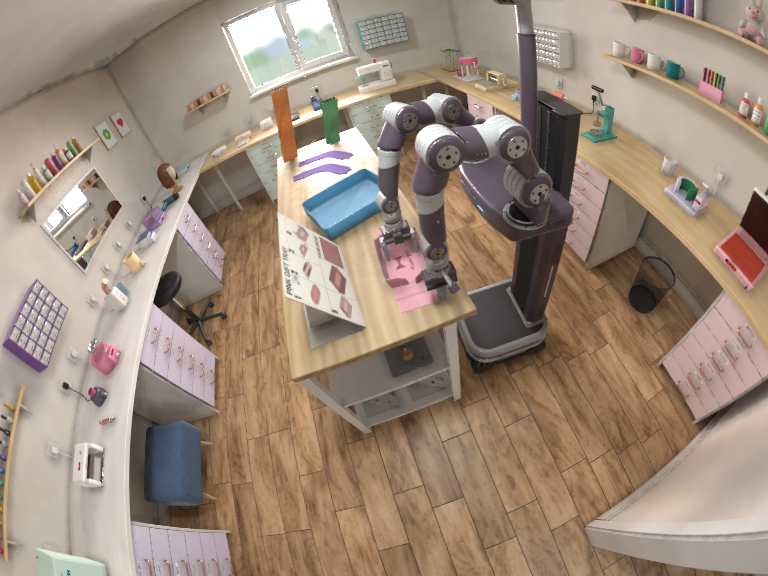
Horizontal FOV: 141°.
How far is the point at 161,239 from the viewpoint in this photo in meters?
1.924

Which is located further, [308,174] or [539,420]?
[308,174]

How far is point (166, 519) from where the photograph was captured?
1.313 metres

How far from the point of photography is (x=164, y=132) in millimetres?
2649

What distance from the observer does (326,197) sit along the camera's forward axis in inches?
58.26

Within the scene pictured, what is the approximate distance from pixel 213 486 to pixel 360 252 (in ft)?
5.611

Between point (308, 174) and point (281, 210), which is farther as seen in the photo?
point (308, 174)

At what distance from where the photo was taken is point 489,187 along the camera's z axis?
2.969 ft

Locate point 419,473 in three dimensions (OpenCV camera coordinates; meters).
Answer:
(0.176, 0.920, 1.359)

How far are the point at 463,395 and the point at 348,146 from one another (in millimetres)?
1651

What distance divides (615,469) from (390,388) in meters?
1.244

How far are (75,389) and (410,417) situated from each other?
2012 millimetres

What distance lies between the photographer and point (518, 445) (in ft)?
4.329

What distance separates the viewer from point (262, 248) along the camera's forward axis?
2.798m

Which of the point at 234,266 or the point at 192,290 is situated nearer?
the point at 192,290

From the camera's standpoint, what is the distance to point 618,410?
4.093 feet

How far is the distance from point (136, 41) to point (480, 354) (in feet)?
13.757

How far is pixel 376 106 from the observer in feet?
9.041

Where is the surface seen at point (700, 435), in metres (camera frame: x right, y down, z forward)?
(1.697, 0.791, 0.916)

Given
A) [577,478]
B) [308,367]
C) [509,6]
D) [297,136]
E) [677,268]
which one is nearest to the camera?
[308,367]

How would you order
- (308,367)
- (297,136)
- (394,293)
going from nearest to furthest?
1. (308,367)
2. (394,293)
3. (297,136)

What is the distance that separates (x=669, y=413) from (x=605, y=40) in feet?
7.510

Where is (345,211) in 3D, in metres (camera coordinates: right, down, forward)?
(-0.177, -0.351, 1.400)
